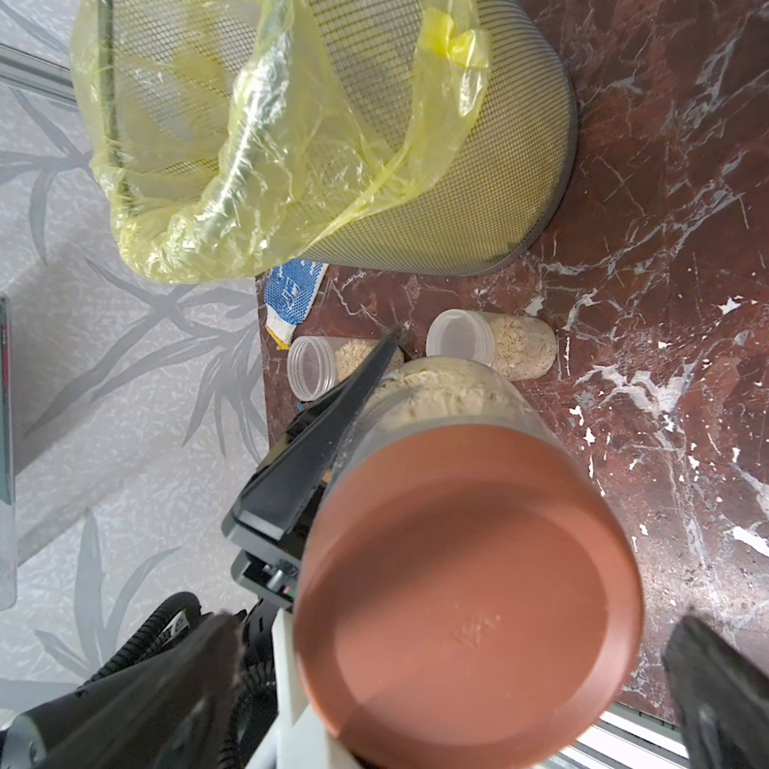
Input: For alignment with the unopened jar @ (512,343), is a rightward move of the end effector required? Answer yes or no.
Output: Yes
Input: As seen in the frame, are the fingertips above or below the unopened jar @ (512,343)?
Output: The fingertips appear below the unopened jar @ (512,343) in the frame.
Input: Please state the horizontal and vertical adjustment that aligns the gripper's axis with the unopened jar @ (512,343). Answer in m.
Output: You'd move 0.049m right and 0.041m down.
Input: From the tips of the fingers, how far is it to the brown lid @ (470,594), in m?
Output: Looks like 0.010m.
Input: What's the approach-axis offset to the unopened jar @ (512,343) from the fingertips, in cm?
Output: It's 27.3cm.
